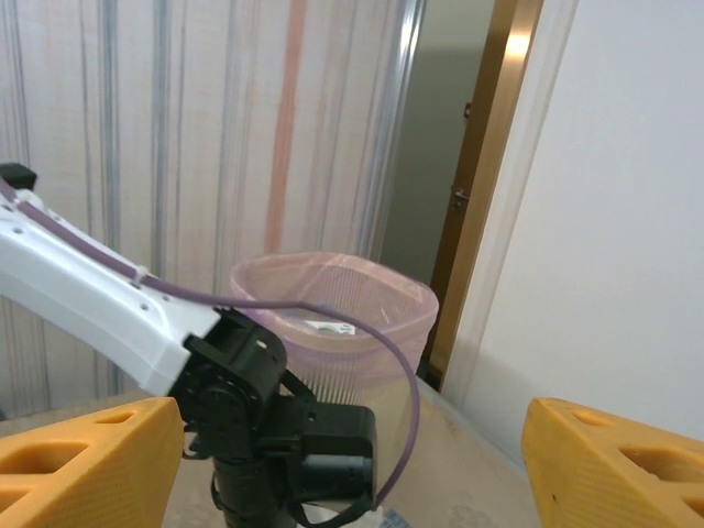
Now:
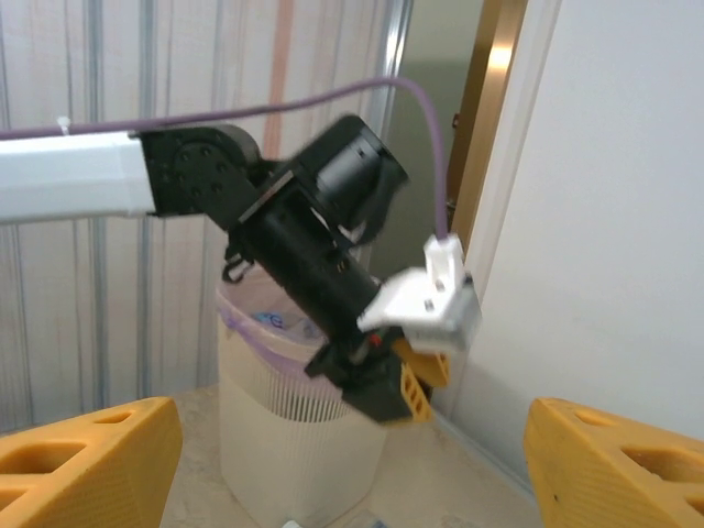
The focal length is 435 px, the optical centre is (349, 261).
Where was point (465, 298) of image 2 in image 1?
moved
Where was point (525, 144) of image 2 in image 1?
[542, 133]
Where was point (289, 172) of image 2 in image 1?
moved
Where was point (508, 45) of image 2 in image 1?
[526, 33]
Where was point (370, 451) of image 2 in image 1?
[382, 440]
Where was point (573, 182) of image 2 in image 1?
[591, 172]
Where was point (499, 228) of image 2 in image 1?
[514, 218]
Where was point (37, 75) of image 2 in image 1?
[53, 62]
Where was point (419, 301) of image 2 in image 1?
moved
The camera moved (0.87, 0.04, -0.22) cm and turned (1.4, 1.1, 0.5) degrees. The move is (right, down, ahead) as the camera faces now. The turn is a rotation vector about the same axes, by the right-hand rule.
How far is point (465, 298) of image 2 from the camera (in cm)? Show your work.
Same point in image 1: it moved, so can't triangulate
Estimated depth: about 27.3 cm
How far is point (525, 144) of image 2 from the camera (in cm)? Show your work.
Same point in image 1: (542, 133)
Lens distortion: small
With the camera's turn undone = (542, 133) rotated by (-1.4, -1.1, -0.5) degrees = (530, 144)
Parallax in x = 530 - 525 = 5 px, too small to triangulate
Estimated depth: about 77.2 cm
